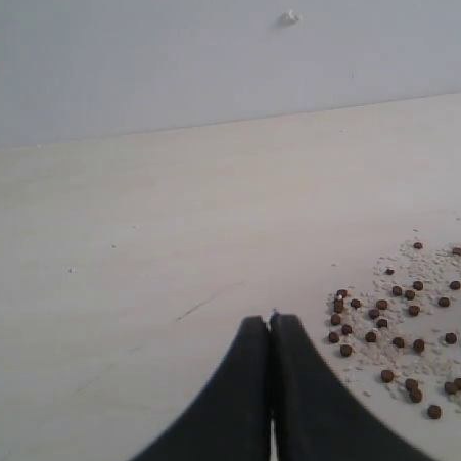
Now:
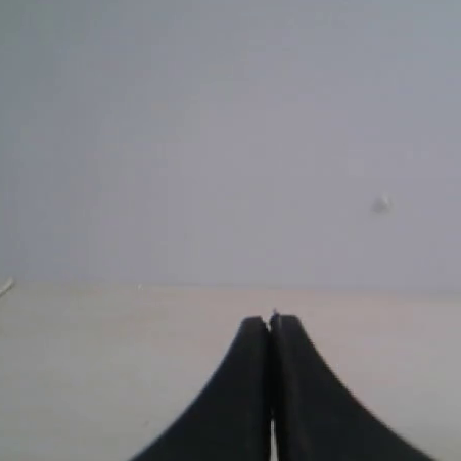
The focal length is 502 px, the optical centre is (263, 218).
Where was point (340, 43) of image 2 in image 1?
out of view
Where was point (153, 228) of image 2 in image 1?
[37, 83]
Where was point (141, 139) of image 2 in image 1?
out of view
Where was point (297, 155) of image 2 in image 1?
out of view
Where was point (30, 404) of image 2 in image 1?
out of view
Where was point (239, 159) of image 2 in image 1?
out of view
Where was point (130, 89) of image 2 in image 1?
out of view
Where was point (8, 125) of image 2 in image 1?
out of view
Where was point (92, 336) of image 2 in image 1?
out of view
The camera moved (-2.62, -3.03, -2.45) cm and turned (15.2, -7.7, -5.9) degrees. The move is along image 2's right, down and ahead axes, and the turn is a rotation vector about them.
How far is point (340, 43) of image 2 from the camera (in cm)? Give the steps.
Match in image 1: out of view, so can't triangulate
Depth: about 59.5 cm
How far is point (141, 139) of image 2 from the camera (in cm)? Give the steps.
Match in image 1: out of view, so can't triangulate
Depth: about 65.8 cm
